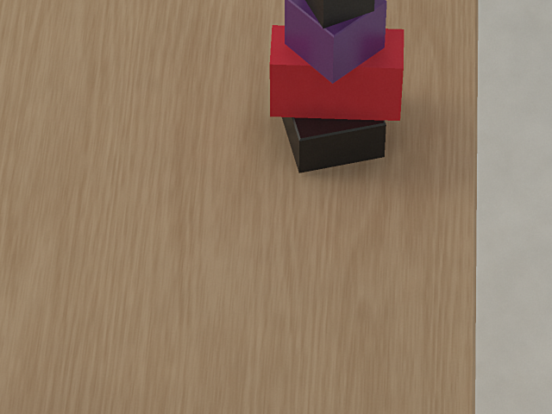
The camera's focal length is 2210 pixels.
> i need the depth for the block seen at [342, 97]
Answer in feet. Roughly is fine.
5
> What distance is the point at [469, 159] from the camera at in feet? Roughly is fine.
5
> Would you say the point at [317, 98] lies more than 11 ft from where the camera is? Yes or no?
No.
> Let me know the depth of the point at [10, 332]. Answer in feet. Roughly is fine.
4
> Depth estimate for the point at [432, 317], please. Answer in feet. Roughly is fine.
4
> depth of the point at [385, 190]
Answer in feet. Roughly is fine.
5
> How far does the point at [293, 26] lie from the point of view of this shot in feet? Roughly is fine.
4
